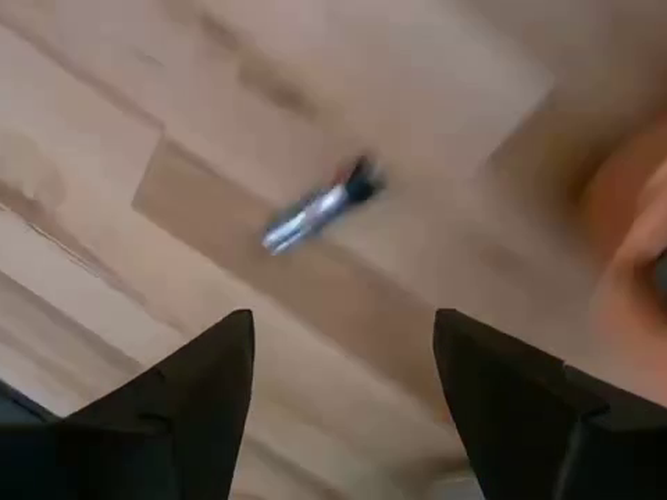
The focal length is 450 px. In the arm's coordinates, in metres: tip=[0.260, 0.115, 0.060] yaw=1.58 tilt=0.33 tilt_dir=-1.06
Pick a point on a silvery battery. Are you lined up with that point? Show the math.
Silvery battery: pixel (318, 215)
Where the gripper would land: (393, 212)
Offset right in the image ≈ -0.028 m
Offset up in the image ≈ -0.005 m
Image right, in the arm's axes = (cos(yaw), sin(yaw)) = (cos(1.58), sin(1.58)) = (-0.009, 1.000)
Image up, in the arm's axes = (-sin(yaw), cos(yaw)) = (-1.000, -0.009)
Move = offset right × image right + offset up × image up = -0.028 × (-0.009, 1.000) + (-0.005) × (-1.000, -0.009) = (0.005, -0.028) m
Goal = tip + move = (0.260, 0.115) + (0.005, -0.028) = (0.265, 0.087) m
Distance to move = √(0.005² + (-0.028)²) = 0.028 m
Lined up (within 0.02 m)? 0.028 ≥ 0.02, so no
